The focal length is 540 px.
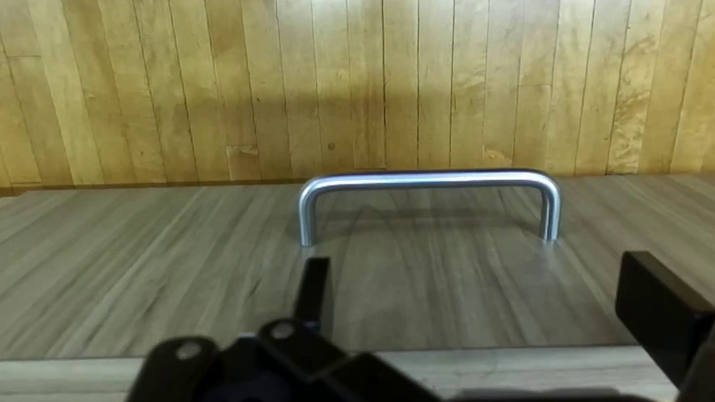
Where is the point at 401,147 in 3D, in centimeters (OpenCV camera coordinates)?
(8.0, -9.5, 96.3)

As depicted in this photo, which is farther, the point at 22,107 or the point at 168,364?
the point at 22,107

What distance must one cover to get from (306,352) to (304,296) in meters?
0.025

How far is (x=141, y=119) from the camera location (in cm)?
96.0

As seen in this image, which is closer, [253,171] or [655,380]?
[655,380]

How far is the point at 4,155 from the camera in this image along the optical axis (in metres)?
1.000

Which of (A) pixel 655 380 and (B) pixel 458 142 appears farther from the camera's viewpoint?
(B) pixel 458 142

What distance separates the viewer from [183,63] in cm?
92.2

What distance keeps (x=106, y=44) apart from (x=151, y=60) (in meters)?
0.076

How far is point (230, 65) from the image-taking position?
0.920 metres

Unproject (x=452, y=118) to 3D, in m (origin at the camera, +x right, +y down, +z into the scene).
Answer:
(0.168, -0.145, 0.944)

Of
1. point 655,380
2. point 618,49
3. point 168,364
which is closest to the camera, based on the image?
point 168,364

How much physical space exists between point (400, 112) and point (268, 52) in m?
0.246

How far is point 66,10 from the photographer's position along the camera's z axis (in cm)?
90.1

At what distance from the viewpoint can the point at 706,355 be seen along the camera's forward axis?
9.6cm

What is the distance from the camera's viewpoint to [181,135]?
967 mm

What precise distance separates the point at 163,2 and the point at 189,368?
35.69 inches

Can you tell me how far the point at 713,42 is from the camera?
2.923 ft

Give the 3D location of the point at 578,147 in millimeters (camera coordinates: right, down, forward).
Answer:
(399, -97, 959)

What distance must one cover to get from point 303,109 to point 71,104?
405mm

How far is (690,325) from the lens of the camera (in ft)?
0.403

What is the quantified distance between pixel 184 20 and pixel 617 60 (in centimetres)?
72.6

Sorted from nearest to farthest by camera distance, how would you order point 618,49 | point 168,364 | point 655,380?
point 168,364, point 655,380, point 618,49
